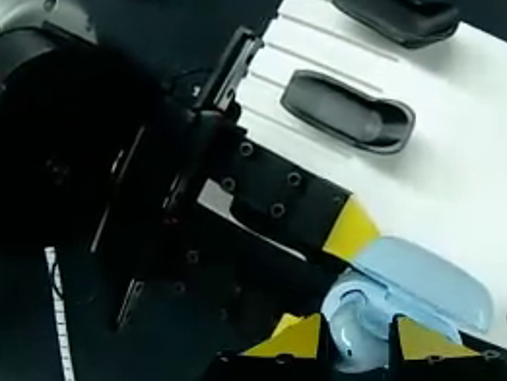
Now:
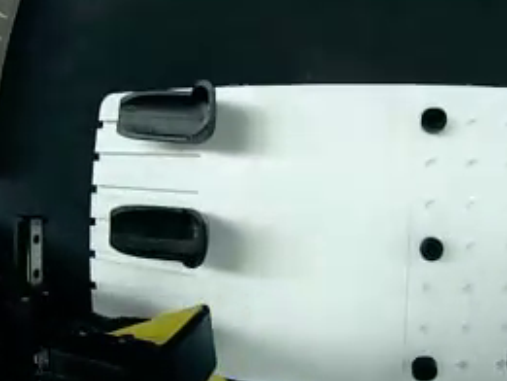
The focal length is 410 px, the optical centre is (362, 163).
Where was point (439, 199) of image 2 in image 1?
out of view
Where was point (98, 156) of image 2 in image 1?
[277, 17]
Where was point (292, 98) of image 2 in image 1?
[497, 49]
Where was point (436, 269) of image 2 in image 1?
out of view
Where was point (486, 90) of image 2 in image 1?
out of view
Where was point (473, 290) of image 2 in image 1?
out of view
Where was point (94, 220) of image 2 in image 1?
[245, 74]
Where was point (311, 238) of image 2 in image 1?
[473, 171]
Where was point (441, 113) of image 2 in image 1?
out of view
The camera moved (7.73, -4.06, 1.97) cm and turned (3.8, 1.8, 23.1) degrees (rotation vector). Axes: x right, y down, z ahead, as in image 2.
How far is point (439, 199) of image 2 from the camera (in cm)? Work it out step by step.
In image 1: out of view, so can't triangulate
Depth by eye ≈ 19.2 cm
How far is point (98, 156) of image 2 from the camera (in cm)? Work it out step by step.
In image 1: (277, 17)
Lens distortion: too large to triangulate
Depth by eye ≈ 21.6 cm
